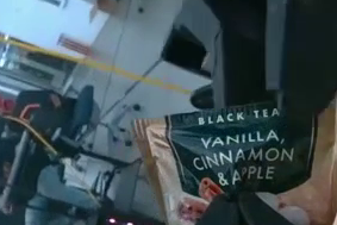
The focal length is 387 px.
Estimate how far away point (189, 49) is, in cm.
21.3
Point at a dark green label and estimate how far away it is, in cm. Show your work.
Location: (245, 150)
Opposite edges: (172, 149), (315, 147)
Size in the image = sqrt((315 - 172)^2 + (149 - 147)^2) = 143 px
Real size: about 4.3 cm
Depth = focal length * real size / size in the image = 387 * 4.3 / 143 = 11.6 cm
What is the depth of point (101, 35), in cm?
608.1
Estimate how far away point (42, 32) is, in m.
5.618
